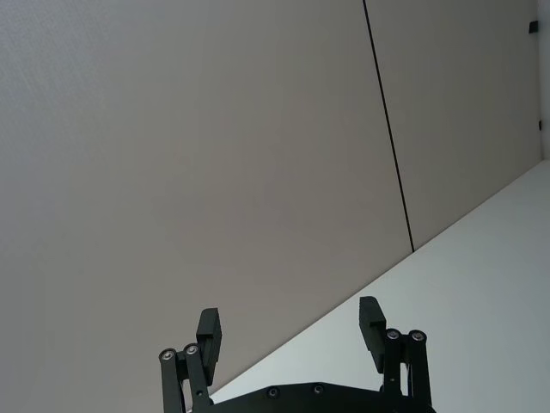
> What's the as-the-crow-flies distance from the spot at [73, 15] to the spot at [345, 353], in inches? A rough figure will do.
16
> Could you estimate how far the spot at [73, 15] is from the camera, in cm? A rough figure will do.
27
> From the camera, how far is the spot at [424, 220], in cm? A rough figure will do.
51
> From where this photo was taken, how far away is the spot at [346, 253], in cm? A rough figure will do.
44
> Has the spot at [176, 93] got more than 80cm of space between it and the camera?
nope
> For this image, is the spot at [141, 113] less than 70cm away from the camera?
yep
